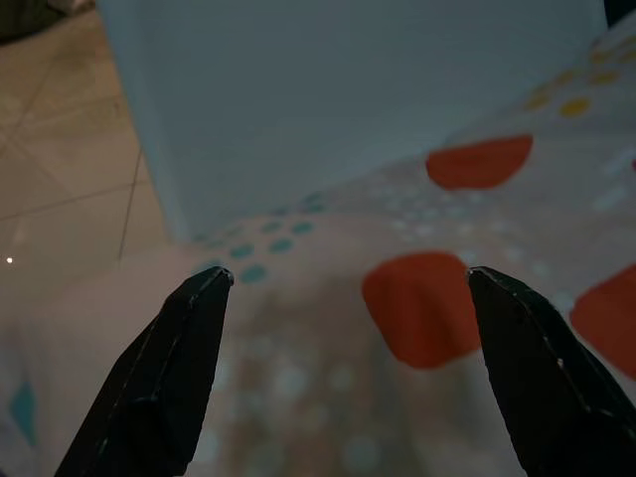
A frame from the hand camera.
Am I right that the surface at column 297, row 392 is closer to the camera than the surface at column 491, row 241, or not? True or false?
true
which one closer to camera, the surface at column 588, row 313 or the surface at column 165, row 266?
the surface at column 588, row 313
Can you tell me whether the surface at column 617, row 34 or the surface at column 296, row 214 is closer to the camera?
the surface at column 296, row 214
